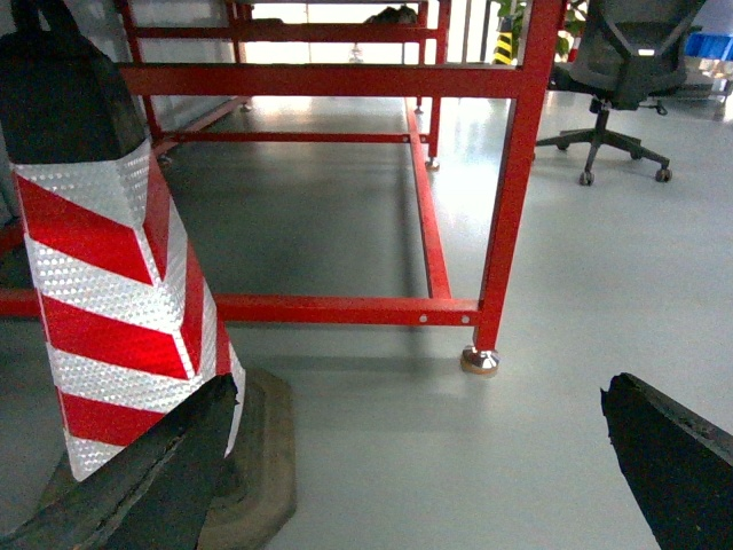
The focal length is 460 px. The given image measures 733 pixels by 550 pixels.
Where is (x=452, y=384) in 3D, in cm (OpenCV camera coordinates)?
(15.9, 19.8, 92.0)

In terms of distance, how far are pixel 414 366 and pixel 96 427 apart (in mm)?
584

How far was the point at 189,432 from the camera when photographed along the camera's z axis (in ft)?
0.255

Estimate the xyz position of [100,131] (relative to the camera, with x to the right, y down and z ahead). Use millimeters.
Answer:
(-266, -151, 447)

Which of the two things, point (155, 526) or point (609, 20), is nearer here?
point (155, 526)

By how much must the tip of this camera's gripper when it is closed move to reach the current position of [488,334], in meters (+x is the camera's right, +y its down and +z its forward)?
(0.219, 0.074, 0.814)

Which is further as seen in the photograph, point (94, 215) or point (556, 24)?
point (556, 24)

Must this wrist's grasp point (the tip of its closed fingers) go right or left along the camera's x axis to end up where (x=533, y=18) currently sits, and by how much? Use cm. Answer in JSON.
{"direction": "right", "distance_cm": 20.0}

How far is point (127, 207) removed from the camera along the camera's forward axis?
0.478m

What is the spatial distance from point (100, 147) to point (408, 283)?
0.888m

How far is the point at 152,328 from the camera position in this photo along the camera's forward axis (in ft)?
1.754

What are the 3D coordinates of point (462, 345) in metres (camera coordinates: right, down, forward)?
(0.197, 0.134, 1.026)

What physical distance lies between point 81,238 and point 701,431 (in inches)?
21.40

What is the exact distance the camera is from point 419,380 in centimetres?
93.0

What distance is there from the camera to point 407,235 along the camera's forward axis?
59.65 inches

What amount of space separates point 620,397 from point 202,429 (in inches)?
3.29

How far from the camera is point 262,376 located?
89.2cm

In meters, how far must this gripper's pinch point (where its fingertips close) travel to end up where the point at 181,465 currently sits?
0.048

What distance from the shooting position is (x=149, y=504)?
0.219 ft

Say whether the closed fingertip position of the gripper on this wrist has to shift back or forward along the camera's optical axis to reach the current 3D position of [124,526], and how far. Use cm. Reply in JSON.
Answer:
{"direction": "back", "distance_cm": 4.0}

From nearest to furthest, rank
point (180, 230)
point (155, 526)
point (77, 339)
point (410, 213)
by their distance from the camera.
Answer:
point (155, 526) → point (77, 339) → point (180, 230) → point (410, 213)

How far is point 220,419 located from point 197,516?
0.017 meters

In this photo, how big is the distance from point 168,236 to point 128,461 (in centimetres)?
54.1

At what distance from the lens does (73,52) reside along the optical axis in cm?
42.7

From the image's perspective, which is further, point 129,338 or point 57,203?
point 129,338

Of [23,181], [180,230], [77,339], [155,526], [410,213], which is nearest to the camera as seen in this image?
[155,526]

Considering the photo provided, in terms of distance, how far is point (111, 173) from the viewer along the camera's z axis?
461mm
